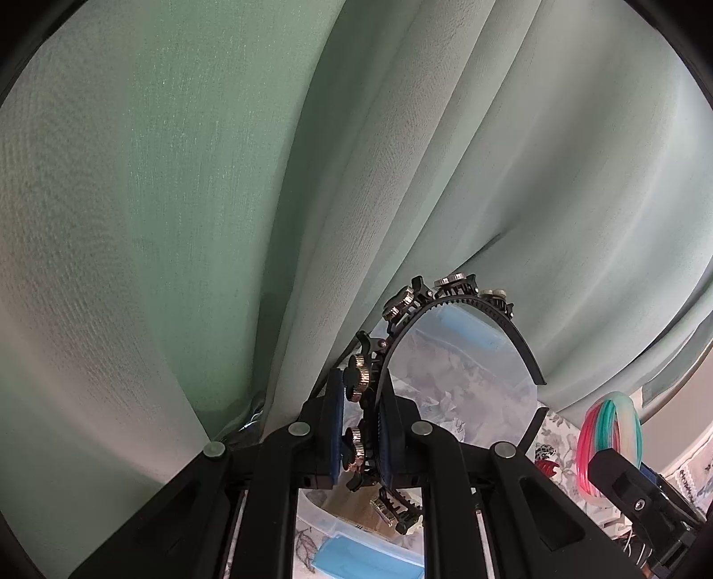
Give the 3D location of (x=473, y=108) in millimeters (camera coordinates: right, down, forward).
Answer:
(109, -183, 186)

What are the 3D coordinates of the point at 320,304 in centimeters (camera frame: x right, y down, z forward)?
(-2.9, -0.1, 22.7)

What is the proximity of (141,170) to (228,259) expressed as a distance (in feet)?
0.359

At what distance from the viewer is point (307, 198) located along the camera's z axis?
221 millimetres

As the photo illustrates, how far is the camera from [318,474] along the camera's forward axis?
0.066 m

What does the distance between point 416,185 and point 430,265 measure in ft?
0.510

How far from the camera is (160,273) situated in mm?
170

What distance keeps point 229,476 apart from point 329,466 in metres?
0.029

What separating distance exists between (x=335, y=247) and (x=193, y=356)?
8.01 inches

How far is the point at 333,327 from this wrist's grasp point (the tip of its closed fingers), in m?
0.117

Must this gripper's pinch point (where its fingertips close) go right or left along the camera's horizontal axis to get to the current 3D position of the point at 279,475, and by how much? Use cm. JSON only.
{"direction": "left", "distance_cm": 2.0}

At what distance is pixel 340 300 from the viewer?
0.223 m

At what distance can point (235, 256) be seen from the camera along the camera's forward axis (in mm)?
212

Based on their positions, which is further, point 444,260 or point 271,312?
point 444,260

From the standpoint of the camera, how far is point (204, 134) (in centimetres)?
12.2

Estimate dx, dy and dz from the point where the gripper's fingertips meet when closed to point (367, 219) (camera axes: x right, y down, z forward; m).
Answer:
(0.009, -0.094, 0.049)

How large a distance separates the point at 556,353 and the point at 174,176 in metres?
0.570

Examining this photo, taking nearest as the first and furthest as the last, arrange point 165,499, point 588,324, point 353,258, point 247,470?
point 165,499, point 247,470, point 353,258, point 588,324

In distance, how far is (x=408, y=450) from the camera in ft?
0.245

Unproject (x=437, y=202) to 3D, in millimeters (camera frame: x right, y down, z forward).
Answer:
(100, -126, 305)

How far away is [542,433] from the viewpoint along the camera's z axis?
42.0 cm

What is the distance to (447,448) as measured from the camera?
0.228 feet

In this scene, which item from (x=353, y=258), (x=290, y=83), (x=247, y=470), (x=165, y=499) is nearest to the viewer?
(x=165, y=499)

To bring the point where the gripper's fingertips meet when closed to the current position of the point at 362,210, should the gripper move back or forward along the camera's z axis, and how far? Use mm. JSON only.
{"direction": "forward", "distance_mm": 45}

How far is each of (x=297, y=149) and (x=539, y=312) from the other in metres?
0.401

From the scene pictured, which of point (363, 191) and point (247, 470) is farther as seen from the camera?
point (363, 191)

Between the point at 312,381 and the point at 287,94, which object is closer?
the point at 287,94
